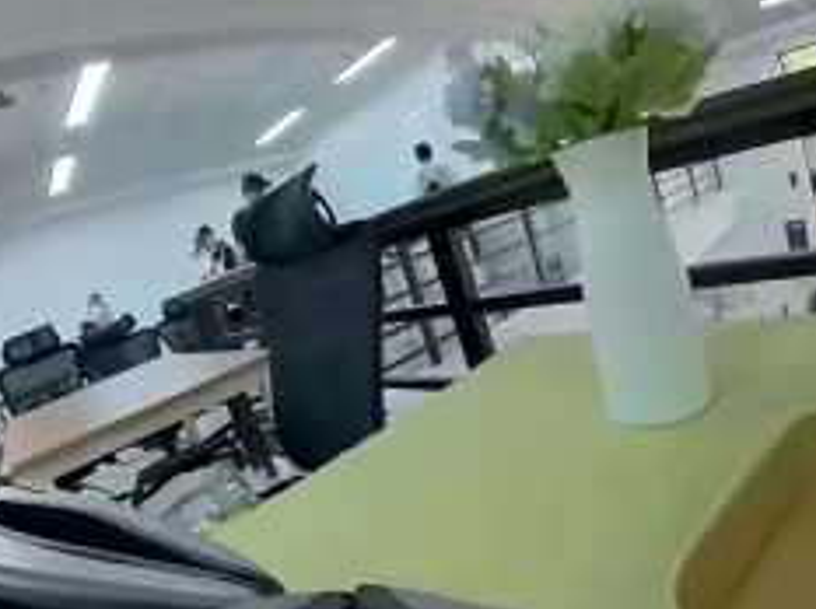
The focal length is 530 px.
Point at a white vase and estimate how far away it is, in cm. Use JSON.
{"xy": [653, 365], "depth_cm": 38.4}
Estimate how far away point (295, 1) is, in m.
2.584
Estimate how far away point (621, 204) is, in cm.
37.2
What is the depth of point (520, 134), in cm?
38.1
